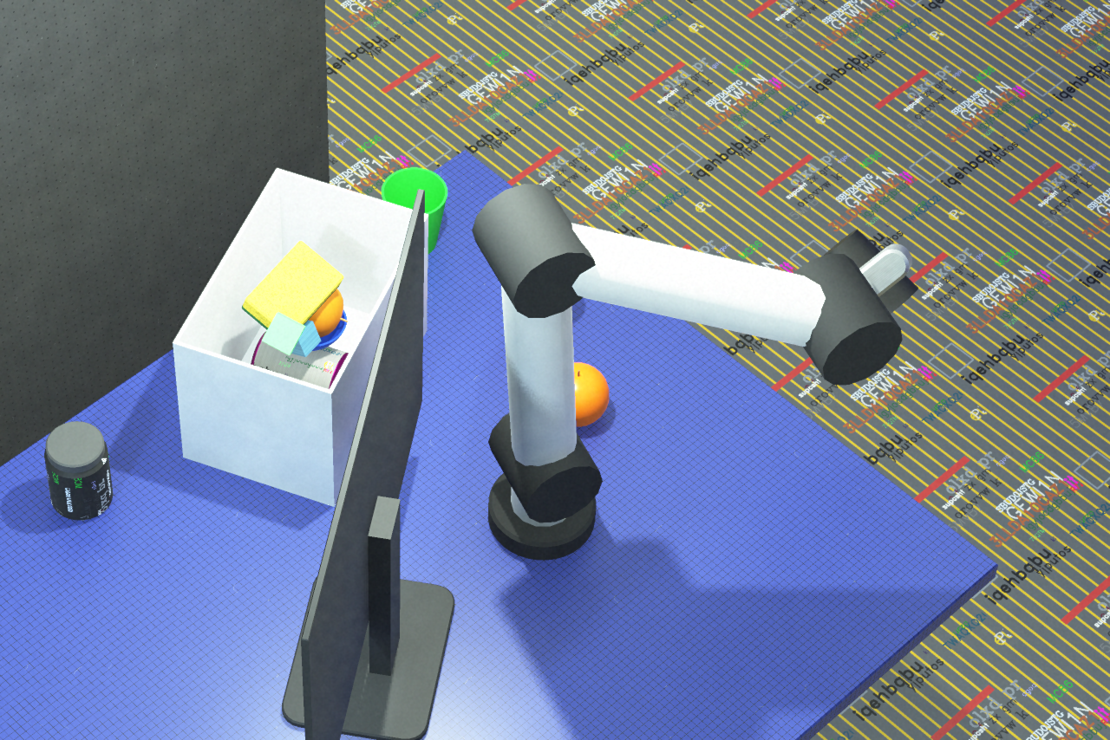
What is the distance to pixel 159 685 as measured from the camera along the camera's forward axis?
134.23 inches

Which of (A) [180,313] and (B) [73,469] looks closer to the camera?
(B) [73,469]

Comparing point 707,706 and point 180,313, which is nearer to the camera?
point 707,706

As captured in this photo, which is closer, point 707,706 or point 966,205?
point 707,706

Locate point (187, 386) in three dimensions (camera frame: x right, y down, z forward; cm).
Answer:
(-43.4, 2.0, 350.3)

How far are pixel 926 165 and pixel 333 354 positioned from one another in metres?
1.895

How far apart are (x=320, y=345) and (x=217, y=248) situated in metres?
0.657

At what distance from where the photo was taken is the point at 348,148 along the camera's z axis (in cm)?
521.2

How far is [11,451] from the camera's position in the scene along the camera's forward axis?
413.7 cm

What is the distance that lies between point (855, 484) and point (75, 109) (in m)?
1.099

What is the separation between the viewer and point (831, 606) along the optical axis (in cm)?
351.9

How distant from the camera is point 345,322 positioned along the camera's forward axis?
363.1cm

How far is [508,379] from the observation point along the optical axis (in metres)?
3.353

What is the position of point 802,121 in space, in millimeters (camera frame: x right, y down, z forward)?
(443, -445, 5300)

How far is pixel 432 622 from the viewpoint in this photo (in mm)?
3469

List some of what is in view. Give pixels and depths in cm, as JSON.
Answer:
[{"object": "jar", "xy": [78, 470], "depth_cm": 347.4}, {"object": "sponge", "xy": [293, 288], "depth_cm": 355.5}]

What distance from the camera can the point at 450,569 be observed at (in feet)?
11.579

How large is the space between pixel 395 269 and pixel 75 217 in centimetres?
59.2
